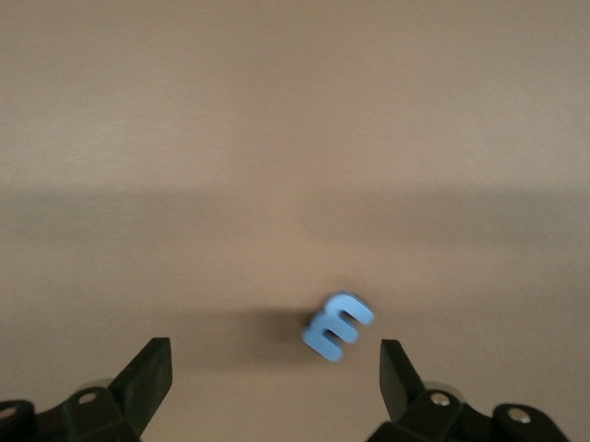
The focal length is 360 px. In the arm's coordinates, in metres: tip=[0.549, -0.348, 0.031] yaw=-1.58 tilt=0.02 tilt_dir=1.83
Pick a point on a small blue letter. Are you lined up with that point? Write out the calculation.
Small blue letter: pixel (326, 321)
Going straight down, the gripper lands at: (281, 327)
Offset right in the picture ≈ 0.026 m
Offset up in the picture ≈ 0.006 m
Picture right, in the arm's axes = (cos(yaw), sin(yaw)) = (cos(-1.58), sin(-1.58)) = (-0.009, -1.000)
Picture up, in the arm's axes = (-sin(yaw), cos(yaw)) = (1.000, -0.009)
Move = offset right * picture right + offset up * picture up = 0.026 * (-0.009, -1.000) + 0.006 * (1.000, -0.009) = (0.006, -0.026) m
New position = tip + move = (0.549, -0.348) + (0.006, -0.026) = (0.555, -0.374) m
Length of the move = sqrt(0.006^2 + (-0.026)^2) = 0.027 m
Lined up (within 0.02 m)? 0.027 >= 0.02, so no
